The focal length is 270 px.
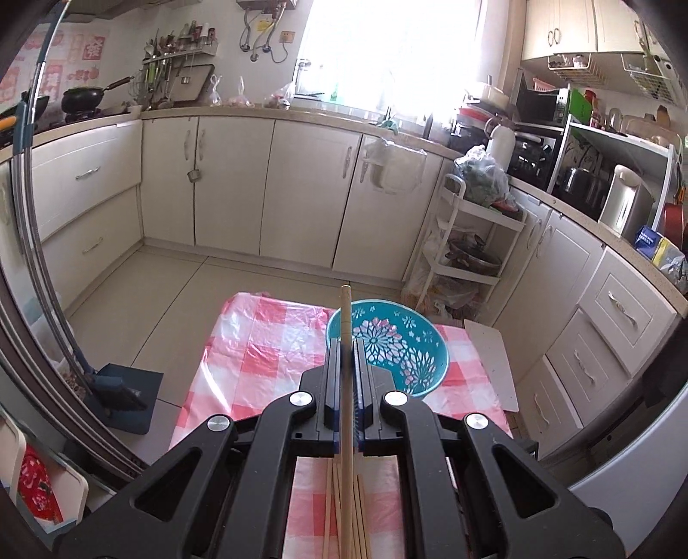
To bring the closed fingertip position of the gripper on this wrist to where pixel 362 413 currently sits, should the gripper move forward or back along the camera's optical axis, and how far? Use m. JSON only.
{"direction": "back", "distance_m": 0.053}

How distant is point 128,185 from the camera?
36.20 inches

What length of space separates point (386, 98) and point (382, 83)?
10.5 centimetres

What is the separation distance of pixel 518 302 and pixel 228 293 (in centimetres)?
126.8

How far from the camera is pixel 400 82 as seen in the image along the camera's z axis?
1.291 metres

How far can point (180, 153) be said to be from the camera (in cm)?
96.7

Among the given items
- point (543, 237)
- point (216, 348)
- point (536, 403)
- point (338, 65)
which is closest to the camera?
point (216, 348)

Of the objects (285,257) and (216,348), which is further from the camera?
(285,257)

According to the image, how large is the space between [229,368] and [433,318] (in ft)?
3.255

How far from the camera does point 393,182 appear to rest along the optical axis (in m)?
0.967

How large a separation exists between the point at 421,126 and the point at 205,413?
5.699ft

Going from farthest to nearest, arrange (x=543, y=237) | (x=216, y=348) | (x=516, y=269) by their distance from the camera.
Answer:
1. (x=516, y=269)
2. (x=543, y=237)
3. (x=216, y=348)

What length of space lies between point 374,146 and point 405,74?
2.830 feet

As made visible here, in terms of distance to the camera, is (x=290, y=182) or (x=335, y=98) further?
(x=335, y=98)

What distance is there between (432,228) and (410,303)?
35.3 centimetres

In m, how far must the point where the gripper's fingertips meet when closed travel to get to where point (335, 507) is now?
0.238

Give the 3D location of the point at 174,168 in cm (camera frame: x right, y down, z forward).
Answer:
(-80.4, -53.4, 100.3)

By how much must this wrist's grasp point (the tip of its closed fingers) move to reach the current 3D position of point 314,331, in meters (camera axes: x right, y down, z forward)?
(-0.048, 0.057, 0.332)

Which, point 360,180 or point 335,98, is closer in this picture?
point 360,180

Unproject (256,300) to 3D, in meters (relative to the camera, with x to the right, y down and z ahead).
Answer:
(-0.163, 0.040, 0.486)

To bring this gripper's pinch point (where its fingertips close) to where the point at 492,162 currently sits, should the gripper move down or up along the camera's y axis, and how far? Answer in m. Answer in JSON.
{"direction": "up", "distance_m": 0.459}

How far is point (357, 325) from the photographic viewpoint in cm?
31.3

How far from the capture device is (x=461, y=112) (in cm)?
113.1

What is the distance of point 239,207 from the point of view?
1.142 metres

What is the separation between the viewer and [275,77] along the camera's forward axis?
1202 mm

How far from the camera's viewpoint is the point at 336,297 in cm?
127.9

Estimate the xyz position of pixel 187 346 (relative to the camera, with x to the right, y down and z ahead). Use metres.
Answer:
(-0.566, 0.245, 0.829)
